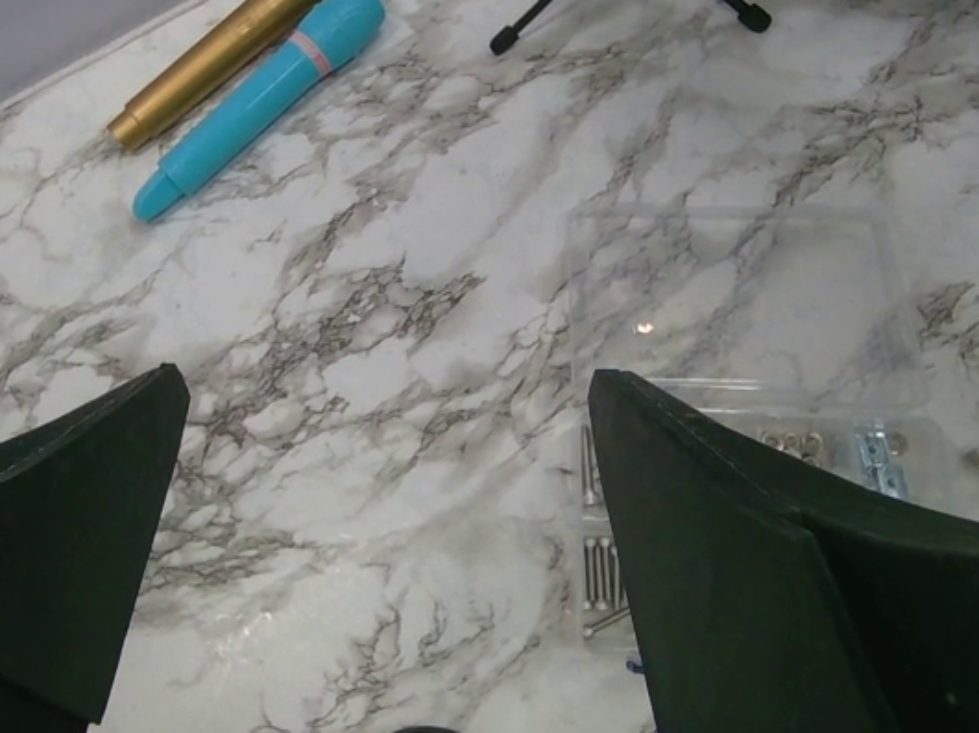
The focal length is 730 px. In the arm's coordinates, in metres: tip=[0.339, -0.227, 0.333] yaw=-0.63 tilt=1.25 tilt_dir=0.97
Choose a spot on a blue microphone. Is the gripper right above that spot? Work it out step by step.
Blue microphone: at (340, 26)
Spot straight below the gripper: (457, 517)
Gap right in the picture: about -0.074 m
Gap up in the picture: about 0.336 m
Picture right, in the arm's axes = (cos(yaw), sin(yaw)) = (cos(-0.63), sin(-0.63)) = (0.808, -0.589)
Picture up, in the arm's axes = (-sin(yaw), cos(yaw)) = (0.589, 0.808)
Move = gap right * picture right + gap up * picture up = -0.074 * (0.808, -0.589) + 0.336 * (0.589, 0.808) = (0.138, 0.315) m
New position = tip + move = (0.339, -0.227) + (0.138, 0.315) = (0.477, 0.088) m
Distance to move = sqrt(0.138^2 + 0.315^2) = 0.344 m
Lined up (within 0.02 m)? 0.344 >= 0.02, so no
